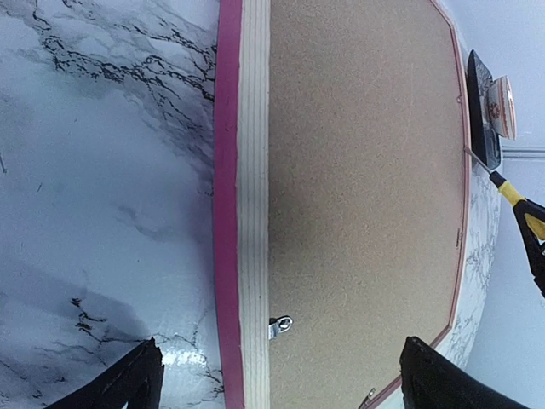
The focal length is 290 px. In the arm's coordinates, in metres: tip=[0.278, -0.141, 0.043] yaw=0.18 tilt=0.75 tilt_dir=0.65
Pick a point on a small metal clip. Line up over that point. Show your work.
Small metal clip: pixel (278, 325)
Spot straight below the gripper: (248, 337)
Error right in the picture: about 0.021 m
Error up in the picture: about -0.005 m (as if seen from straight overhead; perspective puts the point's pixel above the landing spot)
Picture right, in the arm's axes = (cos(yaw), sin(yaw)) = (cos(0.18), sin(0.18)) = (0.984, 0.179)
Picture up, in the arm's axes = (-sin(yaw), cos(yaw)) = (-0.179, 0.984)
Move = error right * picture right + error up * picture up = 0.021 * (0.984, 0.179) + (-0.005) * (-0.179, 0.984) = (0.022, -0.001) m
New position = tip + move = (0.278, -0.141) + (0.022, -0.001) = (0.300, -0.142) m
Distance to move = sqrt(0.022^2 + (-0.001)^2) = 0.022 m
Lined up before the move (within 0.02 m)? 0.022 >= 0.02, so no
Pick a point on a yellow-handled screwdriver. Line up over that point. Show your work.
Yellow-handled screwdriver: pixel (502, 183)
Spot straight below the gripper: (248, 337)
Error right in the picture: about 0.305 m
Error up in the picture: about 0.059 m
Picture right, in the arm's axes = (cos(yaw), sin(yaw)) = (cos(0.18), sin(0.18)) = (0.984, 0.179)
Picture up, in the arm's axes = (-sin(yaw), cos(yaw)) = (-0.179, 0.984)
Move = error right * picture right + error up * picture up = 0.305 * (0.984, 0.179) + 0.059 * (-0.179, 0.984) = (0.290, 0.113) m
New position = tip + move = (0.278, -0.141) + (0.290, 0.113) = (0.568, -0.028) m
Distance to move = sqrt(0.290^2 + 0.113^2) = 0.311 m
Lined up before the move (within 0.02 m)? 0.311 >= 0.02, so no
